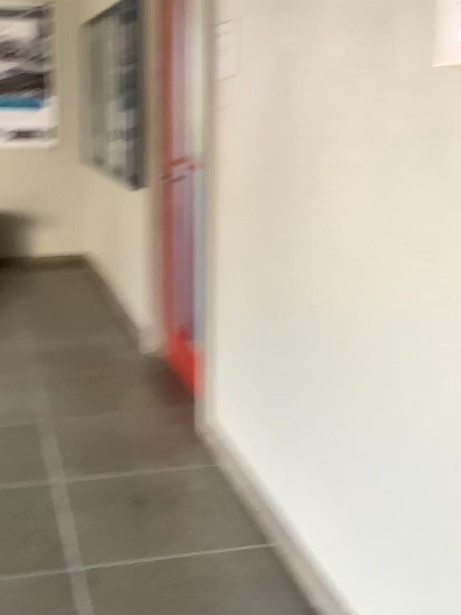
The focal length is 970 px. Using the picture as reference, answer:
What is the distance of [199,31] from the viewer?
13.9 ft

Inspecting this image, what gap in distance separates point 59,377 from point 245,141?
1.85 meters

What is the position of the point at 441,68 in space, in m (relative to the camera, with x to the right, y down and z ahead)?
(0.44, -0.50, 1.99)

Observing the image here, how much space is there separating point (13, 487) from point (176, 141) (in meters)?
1.96

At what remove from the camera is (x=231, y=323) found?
3767mm

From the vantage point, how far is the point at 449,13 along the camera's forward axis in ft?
6.33

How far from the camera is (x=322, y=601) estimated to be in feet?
9.14

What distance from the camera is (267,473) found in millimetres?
3322

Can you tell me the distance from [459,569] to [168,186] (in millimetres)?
3152

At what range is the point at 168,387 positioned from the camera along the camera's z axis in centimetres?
470

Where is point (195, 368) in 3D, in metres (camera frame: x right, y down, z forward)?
(-0.17, 0.28, 4.58)

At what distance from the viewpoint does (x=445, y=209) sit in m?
2.01

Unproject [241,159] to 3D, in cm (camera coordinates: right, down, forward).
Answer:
(4, -55, 356)

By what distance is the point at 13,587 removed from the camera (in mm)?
2875

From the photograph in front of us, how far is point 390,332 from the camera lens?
2342 mm
